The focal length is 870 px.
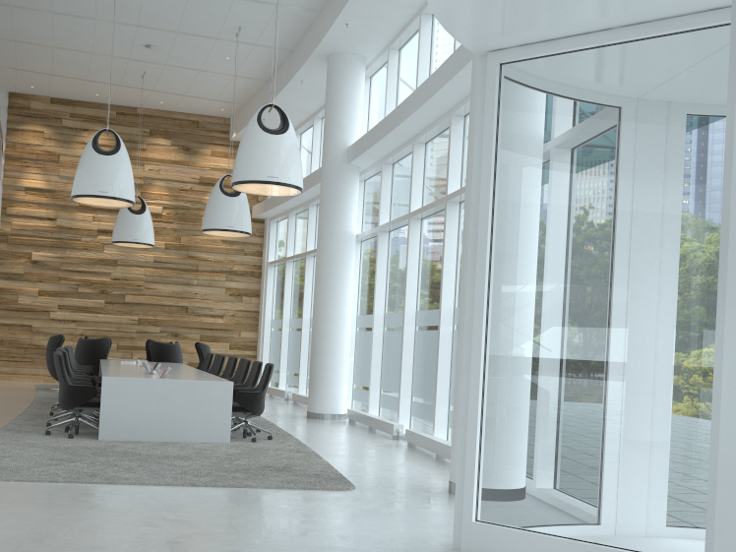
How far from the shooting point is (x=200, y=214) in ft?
70.4

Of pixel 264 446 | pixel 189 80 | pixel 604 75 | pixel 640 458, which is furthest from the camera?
pixel 189 80

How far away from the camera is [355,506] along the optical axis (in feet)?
21.9

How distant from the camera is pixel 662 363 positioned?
4731mm

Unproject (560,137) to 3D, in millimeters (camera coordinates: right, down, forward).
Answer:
(1137, -817, 5242)

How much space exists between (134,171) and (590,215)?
57.6ft

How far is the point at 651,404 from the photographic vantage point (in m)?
4.74

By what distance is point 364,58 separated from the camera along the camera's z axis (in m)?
15.1

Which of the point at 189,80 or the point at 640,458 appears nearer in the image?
the point at 640,458

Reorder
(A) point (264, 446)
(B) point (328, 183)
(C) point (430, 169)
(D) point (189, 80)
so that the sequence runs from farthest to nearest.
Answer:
1. (D) point (189, 80)
2. (B) point (328, 183)
3. (C) point (430, 169)
4. (A) point (264, 446)

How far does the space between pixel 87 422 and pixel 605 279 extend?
7.09 m

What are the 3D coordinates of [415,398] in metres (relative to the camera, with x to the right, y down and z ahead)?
(0.67, 1.71, 12.18)

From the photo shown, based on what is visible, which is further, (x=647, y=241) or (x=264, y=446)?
(x=264, y=446)

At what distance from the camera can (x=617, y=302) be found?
194 inches

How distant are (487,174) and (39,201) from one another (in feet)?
56.6

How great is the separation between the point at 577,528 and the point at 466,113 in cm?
702

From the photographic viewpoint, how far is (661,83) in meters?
4.91

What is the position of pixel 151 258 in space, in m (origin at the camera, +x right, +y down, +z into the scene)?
(-5.23, -0.42, 21.04)

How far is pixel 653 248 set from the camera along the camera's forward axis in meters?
4.83

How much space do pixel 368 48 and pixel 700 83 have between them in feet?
34.0

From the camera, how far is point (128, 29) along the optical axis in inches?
626

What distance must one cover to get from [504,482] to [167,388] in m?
5.74
